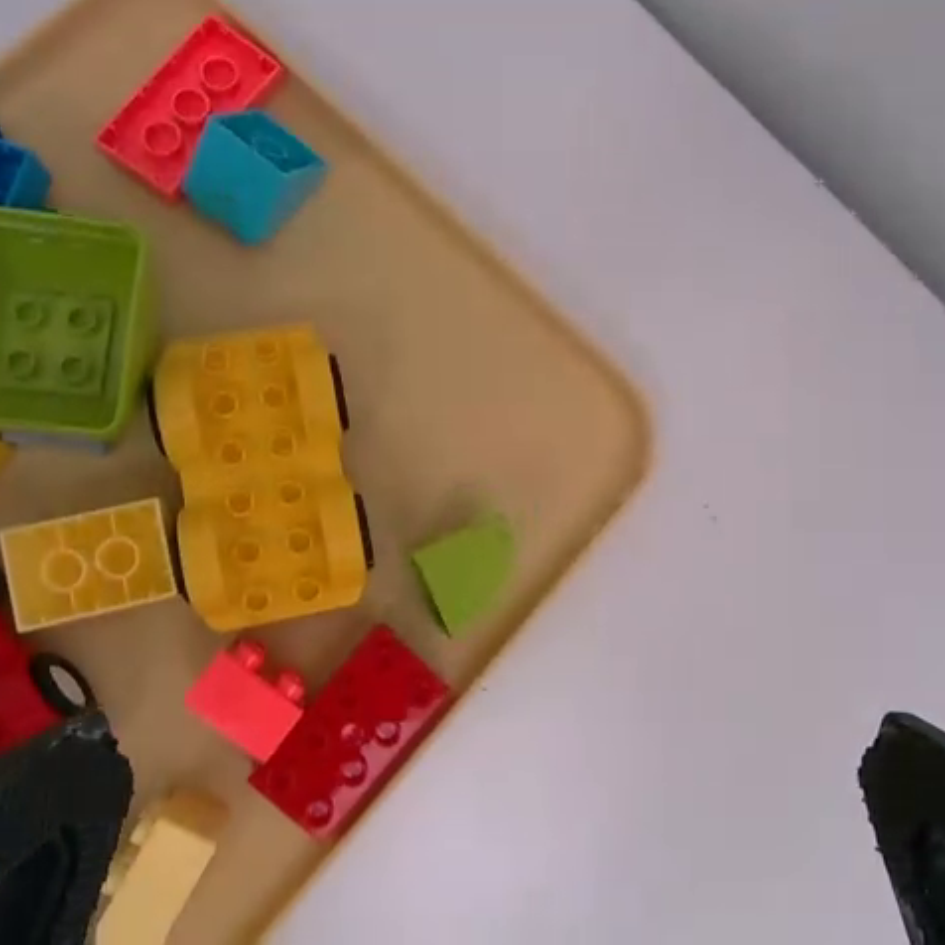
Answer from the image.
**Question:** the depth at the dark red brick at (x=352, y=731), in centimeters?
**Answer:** 25.3 cm

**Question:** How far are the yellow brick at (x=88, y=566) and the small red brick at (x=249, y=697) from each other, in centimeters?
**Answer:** 6.6 cm

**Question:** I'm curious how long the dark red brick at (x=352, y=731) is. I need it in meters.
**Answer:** 0.064 m

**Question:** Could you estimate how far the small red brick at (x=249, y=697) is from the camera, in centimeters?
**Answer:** 23.7 cm

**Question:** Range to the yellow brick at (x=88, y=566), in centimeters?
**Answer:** 24.2 cm

